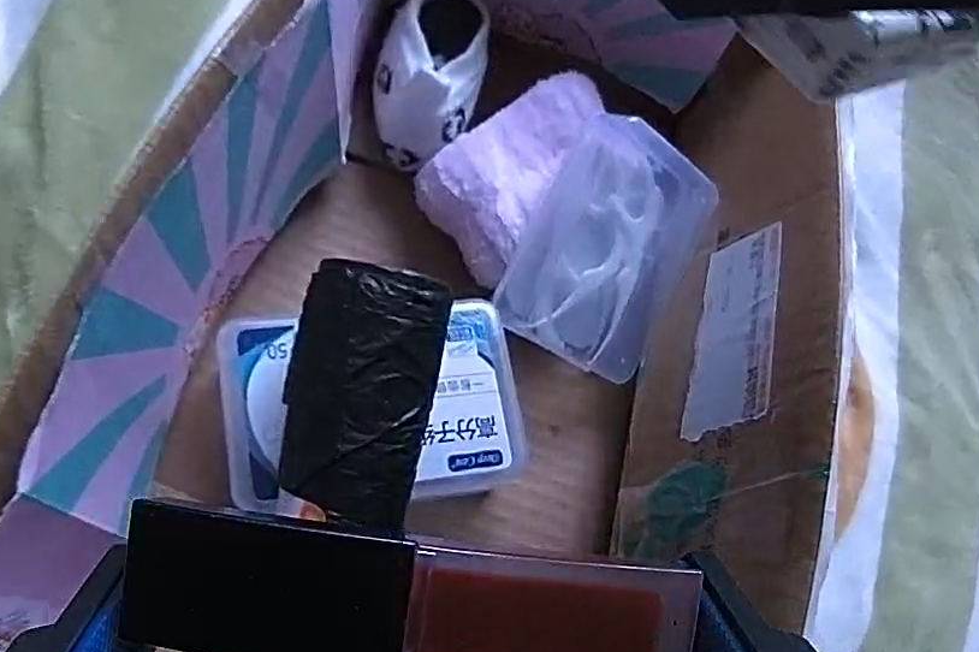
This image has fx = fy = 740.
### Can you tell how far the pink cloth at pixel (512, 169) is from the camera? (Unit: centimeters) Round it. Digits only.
26

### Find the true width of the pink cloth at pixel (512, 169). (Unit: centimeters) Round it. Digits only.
4

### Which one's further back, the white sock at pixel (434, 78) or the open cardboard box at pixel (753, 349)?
white sock

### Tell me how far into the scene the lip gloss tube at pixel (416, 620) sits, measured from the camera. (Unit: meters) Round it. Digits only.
0.09

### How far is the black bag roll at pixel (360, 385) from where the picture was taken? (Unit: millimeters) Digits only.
200

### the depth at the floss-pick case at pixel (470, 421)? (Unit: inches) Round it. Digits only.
9

